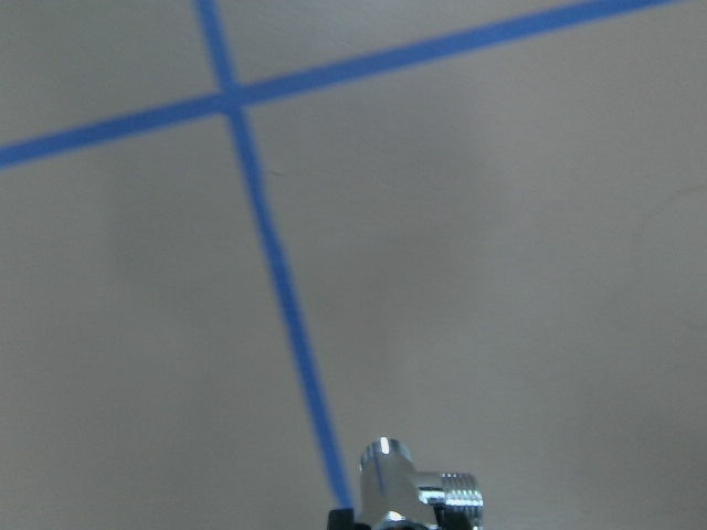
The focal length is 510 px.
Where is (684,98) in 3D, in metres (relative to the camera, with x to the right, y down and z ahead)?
(0.176, -0.088, 0.271)

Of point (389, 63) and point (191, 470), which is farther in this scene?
point (191, 470)

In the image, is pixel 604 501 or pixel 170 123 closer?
pixel 170 123

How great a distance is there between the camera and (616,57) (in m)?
0.268

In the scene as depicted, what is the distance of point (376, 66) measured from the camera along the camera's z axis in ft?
0.873

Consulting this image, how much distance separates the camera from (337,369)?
0.925 ft

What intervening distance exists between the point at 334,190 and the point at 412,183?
0.042m

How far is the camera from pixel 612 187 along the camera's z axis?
0.275 m

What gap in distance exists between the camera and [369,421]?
11.23 inches

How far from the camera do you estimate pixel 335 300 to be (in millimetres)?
278

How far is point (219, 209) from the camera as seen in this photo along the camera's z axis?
0.272 m

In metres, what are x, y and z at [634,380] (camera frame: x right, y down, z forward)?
(0.158, 0.066, 0.286)

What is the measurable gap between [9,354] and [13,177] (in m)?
0.097

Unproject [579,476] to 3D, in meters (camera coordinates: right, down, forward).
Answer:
(0.129, 0.122, 0.291)

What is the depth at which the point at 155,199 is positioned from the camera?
0.888 feet

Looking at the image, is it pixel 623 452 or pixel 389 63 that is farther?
pixel 623 452

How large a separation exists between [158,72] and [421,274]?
6.85 inches

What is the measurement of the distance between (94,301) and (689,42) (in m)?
0.346

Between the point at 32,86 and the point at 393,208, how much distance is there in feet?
0.651

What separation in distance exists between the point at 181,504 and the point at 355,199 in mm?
197

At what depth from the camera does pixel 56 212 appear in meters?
0.270
